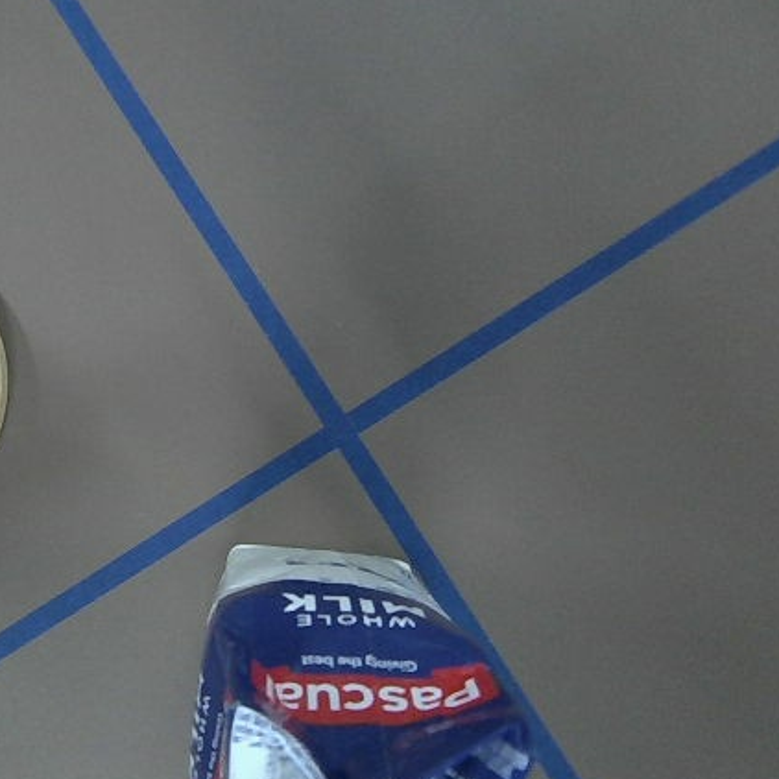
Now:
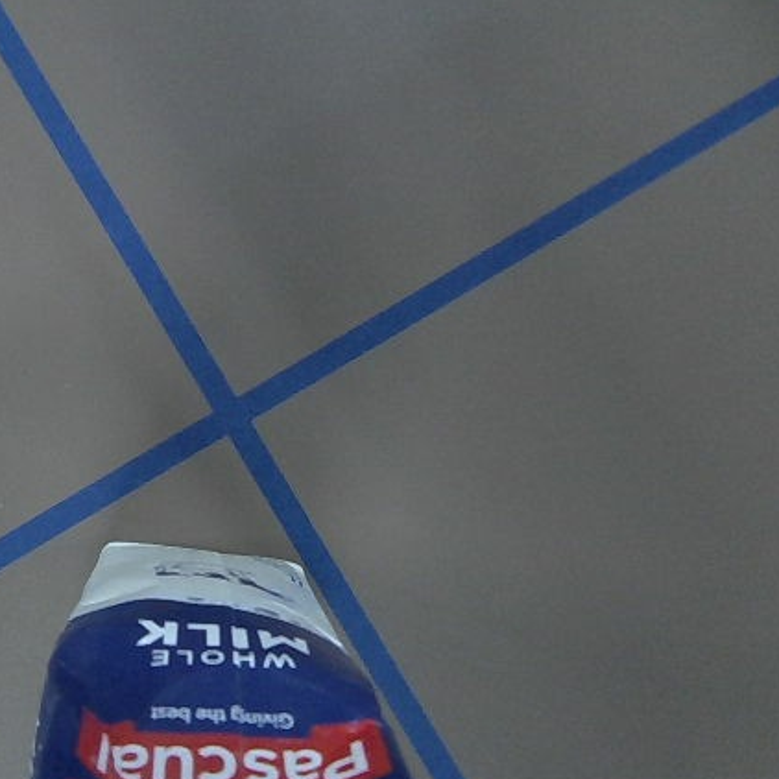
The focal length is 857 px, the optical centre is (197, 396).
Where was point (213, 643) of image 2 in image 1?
[345, 609]
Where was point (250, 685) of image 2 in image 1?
[379, 640]
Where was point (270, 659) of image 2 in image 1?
[394, 621]
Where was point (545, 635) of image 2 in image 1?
[639, 624]
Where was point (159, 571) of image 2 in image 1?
[289, 561]
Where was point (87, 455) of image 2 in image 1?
[215, 468]
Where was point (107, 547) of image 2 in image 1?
[235, 549]
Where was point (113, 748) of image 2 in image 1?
[275, 685]
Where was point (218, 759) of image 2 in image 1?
[359, 693]
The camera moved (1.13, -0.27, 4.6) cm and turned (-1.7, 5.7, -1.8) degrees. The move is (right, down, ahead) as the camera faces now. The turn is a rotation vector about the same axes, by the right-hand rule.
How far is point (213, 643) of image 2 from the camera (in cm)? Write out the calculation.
In image 1: (345, 609)
Lens distortion: small
With the camera's turn undone = (345, 609) rotated by (1.7, -5.7, 1.8) degrees = (251, 583)
Parallax in y = 583 - 643 = -60 px
Pixels from centre = 583 - 396 = 187 px
Depth = (focal length * move down - pixels from centre * move ahead) / parallax = (857 * (-0.27) - 187 * 4.6) / (-60) = (-231.39 - 860.2) / (-60) = -1091.59 / (-60) = 18.2 cm
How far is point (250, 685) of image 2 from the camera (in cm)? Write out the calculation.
In image 1: (379, 640)
Lens distortion: small
With the camera's turn undone = (379, 640) rotated by (1.7, -5.7, 1.8) degrees = (283, 613)
Parallax in y = 613 - 685 = -72 px
Pixels from centre = 613 - 396 = 217 px
Depth = (focal length * move down - pixels from centre * move ahead) / parallax = (857 * (-0.27) - 217 * 4.6) / (-72) = (-231.39 - 998.2) / (-72) = -1229.59 / (-72) = 17.1 cm
